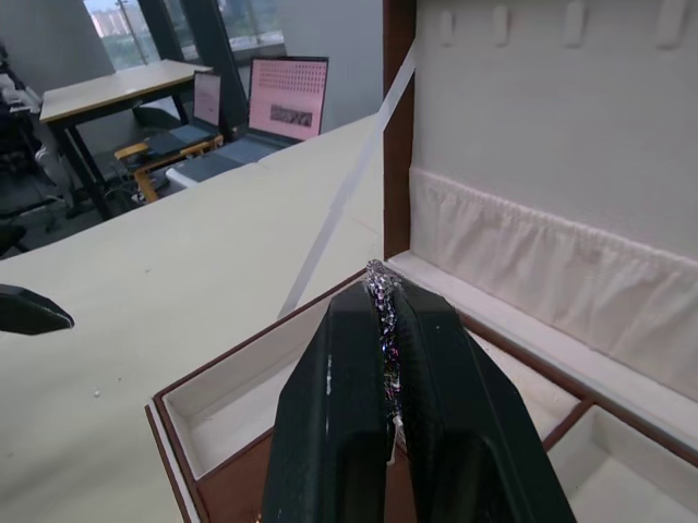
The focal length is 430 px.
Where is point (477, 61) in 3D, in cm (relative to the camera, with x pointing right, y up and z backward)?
(6.5, 9.8, -20.9)

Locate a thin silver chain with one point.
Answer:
(382, 316)

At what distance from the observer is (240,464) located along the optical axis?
18.1 centimetres

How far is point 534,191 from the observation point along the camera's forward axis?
0.667 feet

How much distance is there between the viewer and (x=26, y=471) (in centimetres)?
27.1

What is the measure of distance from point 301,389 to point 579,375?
164 mm

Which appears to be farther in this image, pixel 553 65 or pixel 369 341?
pixel 553 65

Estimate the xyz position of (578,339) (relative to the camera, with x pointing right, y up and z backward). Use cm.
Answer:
(11.1, -3.8, -20.2)

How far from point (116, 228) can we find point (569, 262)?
1.835 ft

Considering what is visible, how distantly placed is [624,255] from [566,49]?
88mm

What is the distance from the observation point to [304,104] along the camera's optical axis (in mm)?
1041

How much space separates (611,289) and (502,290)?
2.32 inches

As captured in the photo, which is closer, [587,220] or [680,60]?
[680,60]

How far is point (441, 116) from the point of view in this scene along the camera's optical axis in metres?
0.239

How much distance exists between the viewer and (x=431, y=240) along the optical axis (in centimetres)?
27.1

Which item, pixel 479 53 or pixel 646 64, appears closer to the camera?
pixel 646 64

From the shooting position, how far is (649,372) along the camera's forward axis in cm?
17.8

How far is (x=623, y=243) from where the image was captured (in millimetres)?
172
